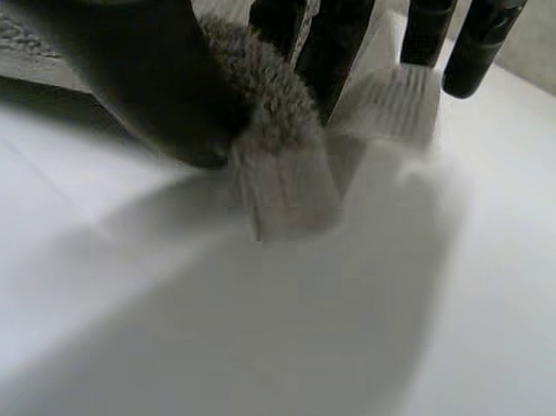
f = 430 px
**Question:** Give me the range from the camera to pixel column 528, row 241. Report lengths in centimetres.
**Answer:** 26.0 centimetres

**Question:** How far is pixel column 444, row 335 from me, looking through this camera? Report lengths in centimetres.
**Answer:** 20.0 centimetres

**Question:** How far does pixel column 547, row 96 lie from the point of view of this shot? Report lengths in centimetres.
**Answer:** 46.5 centimetres

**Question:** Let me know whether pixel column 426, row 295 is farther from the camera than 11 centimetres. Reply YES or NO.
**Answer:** YES

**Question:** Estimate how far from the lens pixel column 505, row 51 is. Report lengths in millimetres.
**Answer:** 502 millimetres

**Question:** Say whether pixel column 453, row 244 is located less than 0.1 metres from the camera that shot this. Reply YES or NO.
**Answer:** NO

